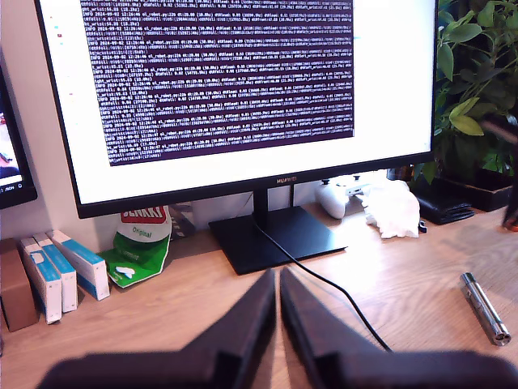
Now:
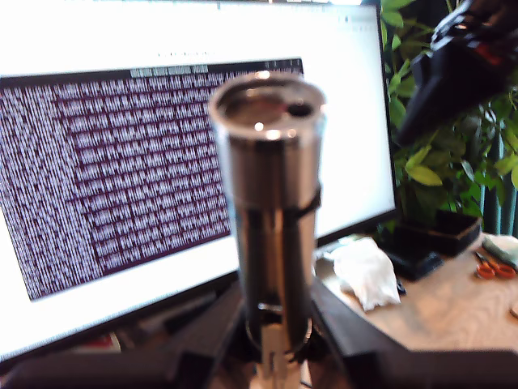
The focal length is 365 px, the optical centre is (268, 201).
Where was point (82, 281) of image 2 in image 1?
[147, 159]
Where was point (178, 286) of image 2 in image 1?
[220, 180]
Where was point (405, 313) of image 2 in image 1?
[420, 245]
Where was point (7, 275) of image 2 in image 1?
[95, 141]
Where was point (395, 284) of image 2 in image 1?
[417, 222]
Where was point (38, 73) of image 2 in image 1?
out of view
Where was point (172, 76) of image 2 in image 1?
out of view
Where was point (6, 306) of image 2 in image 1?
[92, 165]
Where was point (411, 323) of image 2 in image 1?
[423, 253]
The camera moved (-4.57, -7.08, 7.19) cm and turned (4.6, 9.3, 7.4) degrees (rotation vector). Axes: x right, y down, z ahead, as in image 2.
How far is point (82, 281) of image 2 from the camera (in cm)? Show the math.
Match in image 1: (147, 159)
Lens distortion: small
With the camera's turn undone = (147, 159) rotated by (-4.6, -9.3, -7.4) degrees = (75, 207)
Disparity in y = 207 − 281 = -74 px
Pixels from centre = 207 − 201 = 6 px
Depth = (focal length × move down − pixels from centre × move ahead) / disparity = (365 × (-7.08) − 6 × 7.19) / (-74) = (-2584.2 − 43.14) / (-74) = -2627.34 / (-74) = 35.5 cm
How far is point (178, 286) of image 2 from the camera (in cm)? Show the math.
Match in image 1: (220, 180)
Lens distortion: small
With the camera's turn undone = (220, 180) rotated by (-4.6, -9.3, -7.4) degrees = (158, 220)
Disparity in y = 220 − 286 = -66 px
Pixels from centre = 220 − 201 = 19 px
Depth = (focal length × move down − pixels from centre × move ahead) / disparity = (365 × (-7.08) − 19 × 7.19) / (-66) = (-2584.2 − 136.61) / (-66) = -2720.81 / (-66) = 41.2 cm
